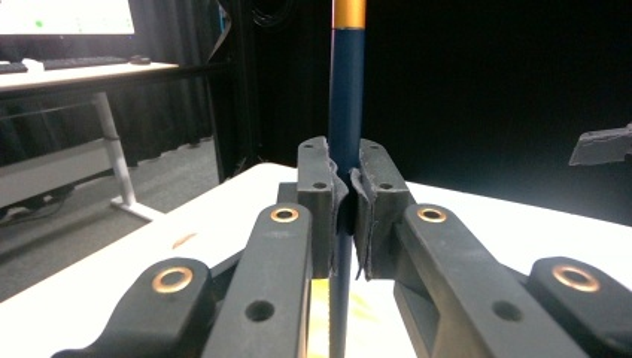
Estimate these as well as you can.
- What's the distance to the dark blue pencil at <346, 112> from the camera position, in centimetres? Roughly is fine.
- Estimated at 10 cm.
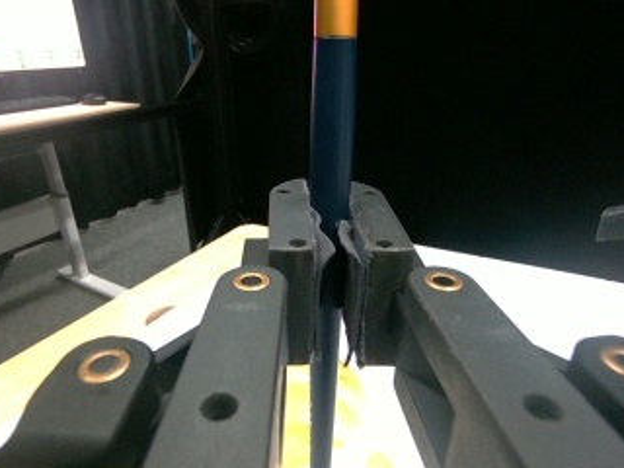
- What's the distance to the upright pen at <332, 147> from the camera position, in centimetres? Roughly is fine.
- Estimated at 10 cm.
